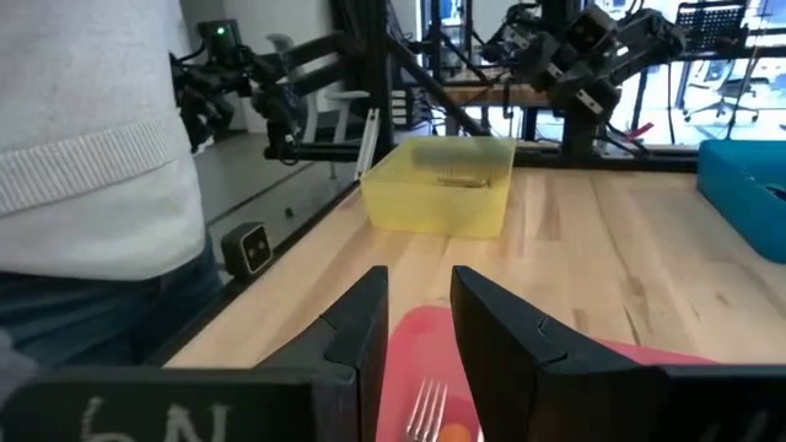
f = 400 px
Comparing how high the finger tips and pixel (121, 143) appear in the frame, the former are lower.
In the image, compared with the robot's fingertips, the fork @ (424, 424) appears lower.
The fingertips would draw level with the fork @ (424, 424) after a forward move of 3.7 inches.
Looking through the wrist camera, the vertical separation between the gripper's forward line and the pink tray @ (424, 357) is 5.9 inches down.
